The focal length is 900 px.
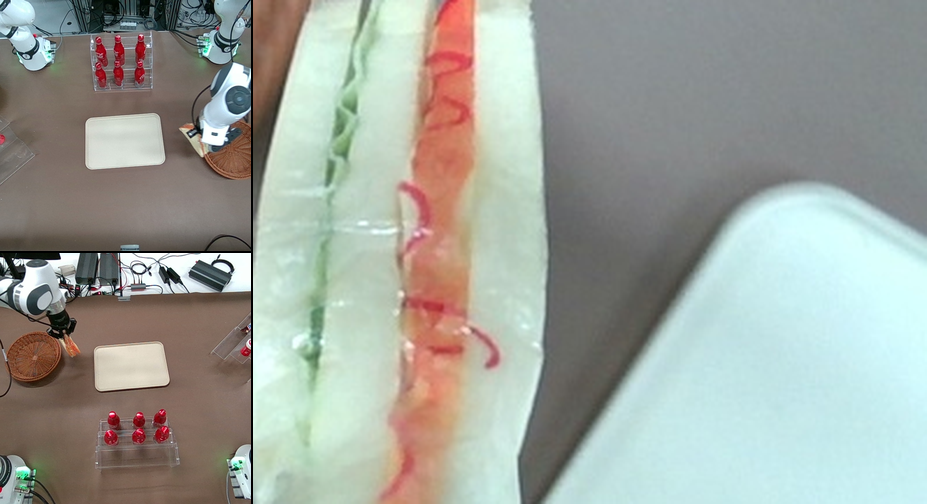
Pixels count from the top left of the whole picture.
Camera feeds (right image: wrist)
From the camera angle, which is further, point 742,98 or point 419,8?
point 742,98

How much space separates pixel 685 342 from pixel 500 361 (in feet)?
0.769

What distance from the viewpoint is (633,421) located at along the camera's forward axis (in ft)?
1.243

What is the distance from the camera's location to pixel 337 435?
13.2 cm

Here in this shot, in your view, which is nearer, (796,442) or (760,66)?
(760,66)

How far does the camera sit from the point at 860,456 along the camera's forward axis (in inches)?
15.50

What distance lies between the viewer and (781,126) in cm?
35.1

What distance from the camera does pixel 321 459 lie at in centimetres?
13.1

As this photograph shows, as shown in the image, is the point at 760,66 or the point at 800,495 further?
the point at 800,495

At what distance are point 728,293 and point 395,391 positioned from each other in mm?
245

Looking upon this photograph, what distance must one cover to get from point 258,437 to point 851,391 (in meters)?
0.296

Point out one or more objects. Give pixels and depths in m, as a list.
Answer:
- sandwich [398, 351]: 0.139 m

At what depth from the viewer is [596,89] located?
0.339 meters

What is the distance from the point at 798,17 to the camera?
33.9 cm

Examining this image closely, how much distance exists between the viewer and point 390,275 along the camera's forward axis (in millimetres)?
145

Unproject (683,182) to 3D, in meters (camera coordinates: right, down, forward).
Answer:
(0.034, -0.027, 0.353)

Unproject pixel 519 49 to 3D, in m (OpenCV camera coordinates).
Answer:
(-0.014, -0.040, 0.179)

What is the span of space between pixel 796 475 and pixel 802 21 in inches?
7.26
